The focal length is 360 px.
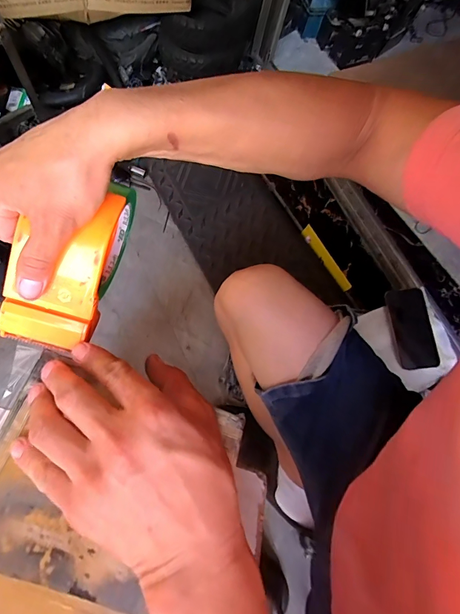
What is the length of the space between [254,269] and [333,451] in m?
0.244

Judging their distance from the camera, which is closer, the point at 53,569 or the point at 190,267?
the point at 53,569

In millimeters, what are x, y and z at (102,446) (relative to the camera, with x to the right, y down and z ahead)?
(-79, 80, 230)

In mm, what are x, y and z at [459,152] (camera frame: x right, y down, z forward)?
(158, -111, 253)

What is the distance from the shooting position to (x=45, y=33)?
0.927m

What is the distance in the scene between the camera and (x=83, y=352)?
288 millimetres

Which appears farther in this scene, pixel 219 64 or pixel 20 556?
pixel 219 64

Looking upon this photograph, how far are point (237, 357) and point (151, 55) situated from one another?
1.060 m

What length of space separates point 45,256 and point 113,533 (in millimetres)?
179

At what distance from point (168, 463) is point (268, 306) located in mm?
285

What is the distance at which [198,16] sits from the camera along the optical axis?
88.2 cm

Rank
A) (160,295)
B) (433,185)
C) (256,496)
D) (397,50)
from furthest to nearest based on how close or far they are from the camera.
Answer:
(397,50), (160,295), (256,496), (433,185)

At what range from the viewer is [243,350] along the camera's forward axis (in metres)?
0.526

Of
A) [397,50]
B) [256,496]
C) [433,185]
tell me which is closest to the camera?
[433,185]

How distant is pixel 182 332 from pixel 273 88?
654mm

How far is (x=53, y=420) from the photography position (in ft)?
0.790

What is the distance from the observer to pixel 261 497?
401mm

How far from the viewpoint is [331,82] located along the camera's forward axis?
291 millimetres

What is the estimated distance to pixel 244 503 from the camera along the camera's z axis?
395 millimetres

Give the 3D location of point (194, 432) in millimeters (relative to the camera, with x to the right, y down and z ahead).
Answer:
(-26, 77, 254)

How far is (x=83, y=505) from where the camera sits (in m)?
0.228

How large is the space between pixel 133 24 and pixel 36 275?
1.124 metres
